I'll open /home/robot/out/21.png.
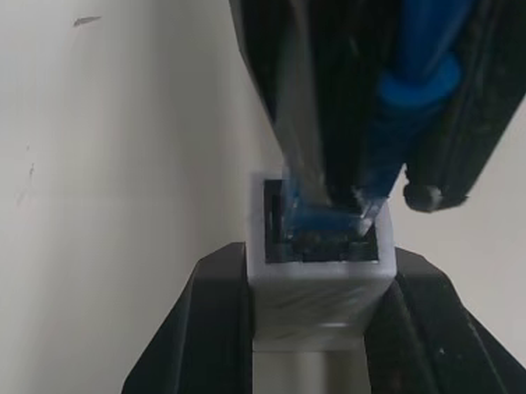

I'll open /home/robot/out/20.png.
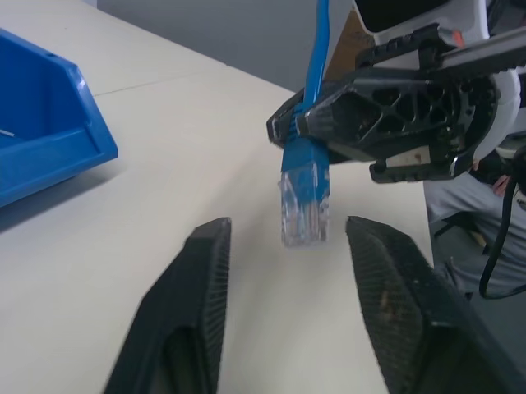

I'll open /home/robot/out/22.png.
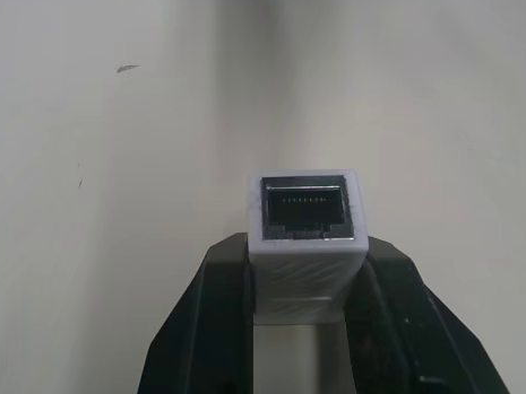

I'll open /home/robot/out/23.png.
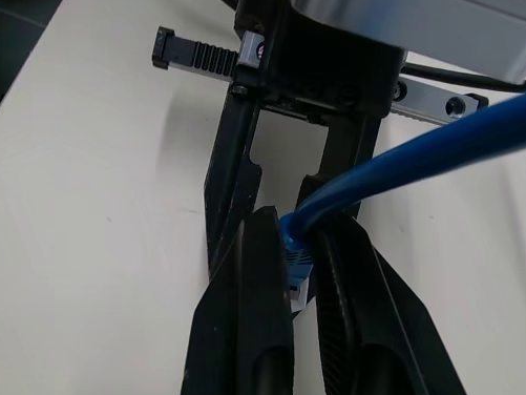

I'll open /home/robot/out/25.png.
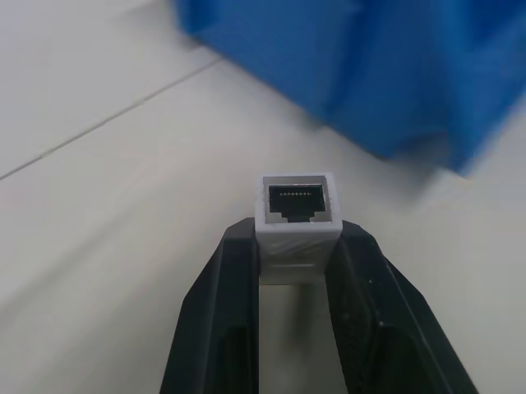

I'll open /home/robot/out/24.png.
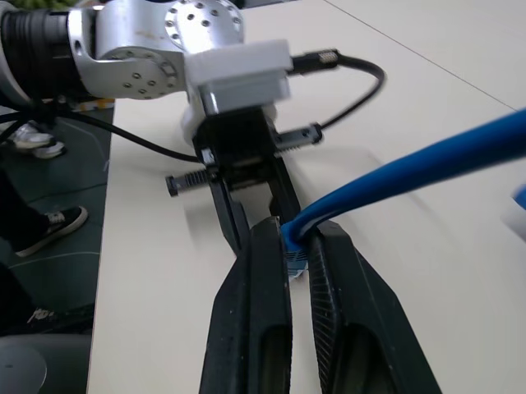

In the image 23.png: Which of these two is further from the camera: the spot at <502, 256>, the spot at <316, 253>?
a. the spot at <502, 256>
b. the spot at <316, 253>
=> a
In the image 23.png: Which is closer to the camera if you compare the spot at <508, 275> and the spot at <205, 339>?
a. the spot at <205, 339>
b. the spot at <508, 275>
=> a
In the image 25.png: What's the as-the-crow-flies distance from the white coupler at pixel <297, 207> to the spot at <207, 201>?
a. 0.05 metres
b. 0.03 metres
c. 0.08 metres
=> a
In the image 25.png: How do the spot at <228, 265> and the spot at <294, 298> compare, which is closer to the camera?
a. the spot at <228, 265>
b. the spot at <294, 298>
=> a
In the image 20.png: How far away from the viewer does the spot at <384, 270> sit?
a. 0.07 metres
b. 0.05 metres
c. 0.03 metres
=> a
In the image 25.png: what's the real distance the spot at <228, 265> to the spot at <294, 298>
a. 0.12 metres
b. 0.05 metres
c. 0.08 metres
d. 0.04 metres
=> d
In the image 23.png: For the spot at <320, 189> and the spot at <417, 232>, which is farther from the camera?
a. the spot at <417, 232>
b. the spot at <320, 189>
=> a
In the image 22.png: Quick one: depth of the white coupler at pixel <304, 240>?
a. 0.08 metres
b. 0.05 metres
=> a
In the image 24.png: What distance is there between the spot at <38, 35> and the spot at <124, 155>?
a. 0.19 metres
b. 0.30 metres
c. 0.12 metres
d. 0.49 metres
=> c
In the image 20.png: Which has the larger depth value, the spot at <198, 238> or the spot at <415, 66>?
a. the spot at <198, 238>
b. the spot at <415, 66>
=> b
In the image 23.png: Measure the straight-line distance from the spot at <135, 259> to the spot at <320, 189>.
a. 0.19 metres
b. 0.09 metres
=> b
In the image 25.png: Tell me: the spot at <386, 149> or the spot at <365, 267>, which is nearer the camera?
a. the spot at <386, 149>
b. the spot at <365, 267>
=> b
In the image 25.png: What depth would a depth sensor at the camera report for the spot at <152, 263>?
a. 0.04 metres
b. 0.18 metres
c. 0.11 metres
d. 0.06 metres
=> c
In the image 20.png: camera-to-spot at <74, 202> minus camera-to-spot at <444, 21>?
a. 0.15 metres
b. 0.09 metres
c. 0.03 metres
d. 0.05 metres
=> b
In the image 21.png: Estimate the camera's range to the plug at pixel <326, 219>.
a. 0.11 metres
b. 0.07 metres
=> b
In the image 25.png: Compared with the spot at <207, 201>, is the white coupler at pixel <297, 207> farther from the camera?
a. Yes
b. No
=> b
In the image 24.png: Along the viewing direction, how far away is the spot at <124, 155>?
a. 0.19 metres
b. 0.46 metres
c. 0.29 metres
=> c
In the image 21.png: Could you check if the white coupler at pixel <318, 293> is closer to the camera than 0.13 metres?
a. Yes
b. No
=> a
